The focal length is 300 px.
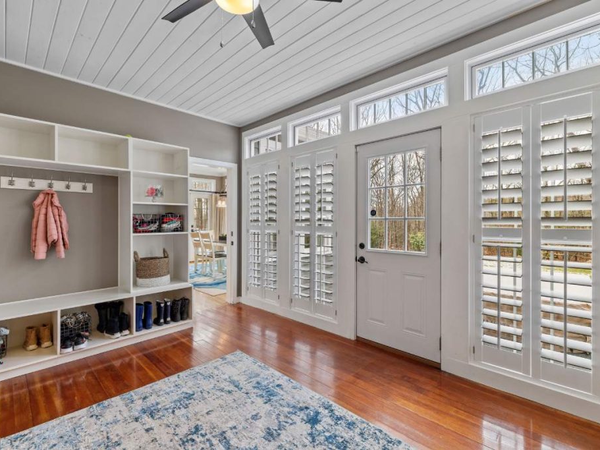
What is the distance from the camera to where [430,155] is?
2.75 meters

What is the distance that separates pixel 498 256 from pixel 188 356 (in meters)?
2.88

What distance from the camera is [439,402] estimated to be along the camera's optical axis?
2.18 m

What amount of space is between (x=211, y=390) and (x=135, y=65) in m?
3.00

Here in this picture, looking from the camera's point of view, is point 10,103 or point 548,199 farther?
point 10,103

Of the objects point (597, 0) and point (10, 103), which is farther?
point (10, 103)

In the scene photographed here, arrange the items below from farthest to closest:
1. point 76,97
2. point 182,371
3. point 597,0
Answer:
point 76,97 > point 182,371 > point 597,0

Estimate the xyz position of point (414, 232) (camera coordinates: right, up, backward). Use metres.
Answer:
(1.09, -0.07, -2.88)

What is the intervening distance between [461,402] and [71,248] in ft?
12.7

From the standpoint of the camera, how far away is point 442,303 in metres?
2.66

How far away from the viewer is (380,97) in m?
3.16

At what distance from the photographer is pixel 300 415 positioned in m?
2.02

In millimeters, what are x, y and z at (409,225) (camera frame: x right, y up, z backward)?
(1057, 1, -2915)

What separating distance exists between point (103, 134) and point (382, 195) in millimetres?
2934

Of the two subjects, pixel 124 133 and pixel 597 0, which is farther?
pixel 124 133

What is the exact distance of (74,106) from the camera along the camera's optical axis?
3115 millimetres

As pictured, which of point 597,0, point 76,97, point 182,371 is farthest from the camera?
point 76,97

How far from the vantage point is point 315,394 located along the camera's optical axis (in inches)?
88.8

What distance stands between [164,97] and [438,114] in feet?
10.1

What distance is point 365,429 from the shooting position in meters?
1.89

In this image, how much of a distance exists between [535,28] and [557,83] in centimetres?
44

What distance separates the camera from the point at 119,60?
2733 millimetres

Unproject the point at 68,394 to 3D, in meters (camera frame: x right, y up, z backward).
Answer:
(-1.76, -1.29, -2.22)
